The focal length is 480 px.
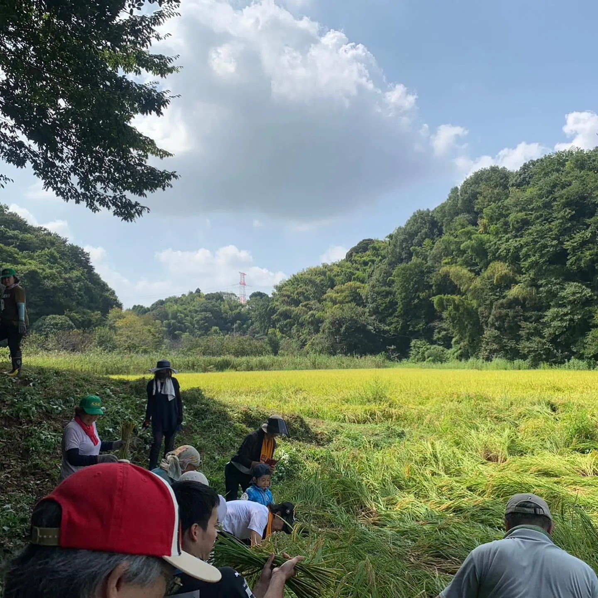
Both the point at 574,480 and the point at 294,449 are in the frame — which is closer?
the point at 574,480

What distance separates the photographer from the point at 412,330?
4944 cm

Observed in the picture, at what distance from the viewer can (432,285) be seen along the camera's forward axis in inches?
1876

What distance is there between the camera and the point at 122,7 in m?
7.50

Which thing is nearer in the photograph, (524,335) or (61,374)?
(61,374)

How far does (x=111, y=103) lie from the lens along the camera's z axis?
7453 mm

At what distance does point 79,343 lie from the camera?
107 ft

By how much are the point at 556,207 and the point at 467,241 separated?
32.3 ft

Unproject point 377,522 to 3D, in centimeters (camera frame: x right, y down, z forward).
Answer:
(83, 237, 506)

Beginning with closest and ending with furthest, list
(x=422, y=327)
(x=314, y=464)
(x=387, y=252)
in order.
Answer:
(x=314, y=464), (x=422, y=327), (x=387, y=252)

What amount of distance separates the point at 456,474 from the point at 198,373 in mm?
22871

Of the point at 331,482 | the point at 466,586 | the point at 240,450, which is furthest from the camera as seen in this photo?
the point at 331,482

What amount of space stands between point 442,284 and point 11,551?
151 feet

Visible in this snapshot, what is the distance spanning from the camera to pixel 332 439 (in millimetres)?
9039

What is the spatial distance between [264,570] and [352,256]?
69771mm

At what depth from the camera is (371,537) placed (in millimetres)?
4121

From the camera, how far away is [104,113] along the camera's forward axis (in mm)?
7555

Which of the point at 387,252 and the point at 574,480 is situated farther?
the point at 387,252

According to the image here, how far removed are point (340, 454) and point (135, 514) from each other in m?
7.06

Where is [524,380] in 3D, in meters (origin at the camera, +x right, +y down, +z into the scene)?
(7.63, 2.75, 16.17)

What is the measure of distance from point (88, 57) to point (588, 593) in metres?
8.44

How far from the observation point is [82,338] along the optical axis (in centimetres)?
3331

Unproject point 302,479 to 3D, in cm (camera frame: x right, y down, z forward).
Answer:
(5, 243, 645)
